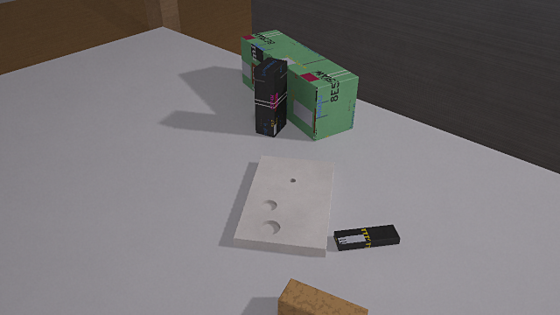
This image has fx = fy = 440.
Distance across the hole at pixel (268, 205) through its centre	1.6cm
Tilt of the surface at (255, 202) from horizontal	0°
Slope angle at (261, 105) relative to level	90°
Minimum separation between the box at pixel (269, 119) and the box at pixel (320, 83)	0.8cm
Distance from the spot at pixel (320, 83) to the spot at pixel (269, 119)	7.8cm
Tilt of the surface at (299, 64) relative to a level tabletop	0°
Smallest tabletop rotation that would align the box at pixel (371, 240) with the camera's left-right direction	9°
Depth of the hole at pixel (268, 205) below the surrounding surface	0.4cm
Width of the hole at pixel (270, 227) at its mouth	1.9cm
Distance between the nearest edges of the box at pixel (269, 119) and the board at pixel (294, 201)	5.5cm
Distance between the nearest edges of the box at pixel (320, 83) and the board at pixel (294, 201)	5.5cm
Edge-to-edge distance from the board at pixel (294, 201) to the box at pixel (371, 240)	0.6cm
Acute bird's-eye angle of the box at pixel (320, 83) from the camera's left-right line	59°
